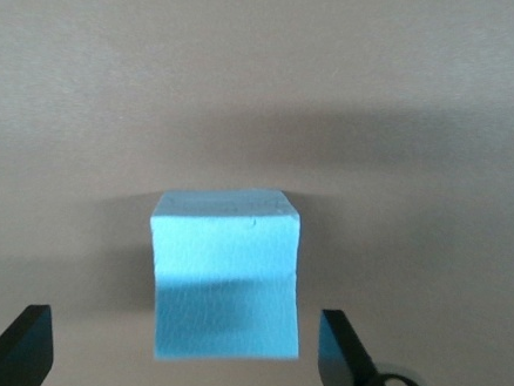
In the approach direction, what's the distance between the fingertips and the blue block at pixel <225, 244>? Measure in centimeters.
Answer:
0.5
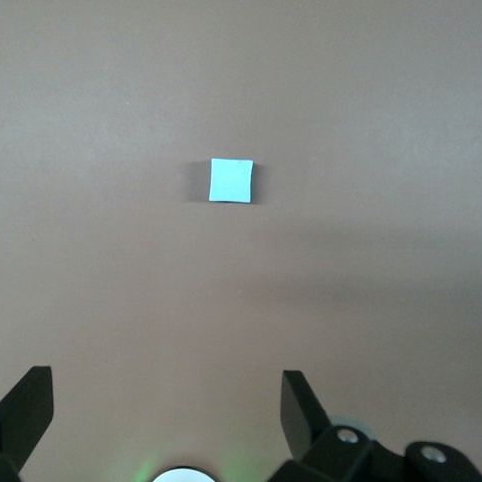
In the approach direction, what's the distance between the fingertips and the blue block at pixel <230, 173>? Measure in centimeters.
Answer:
39.1
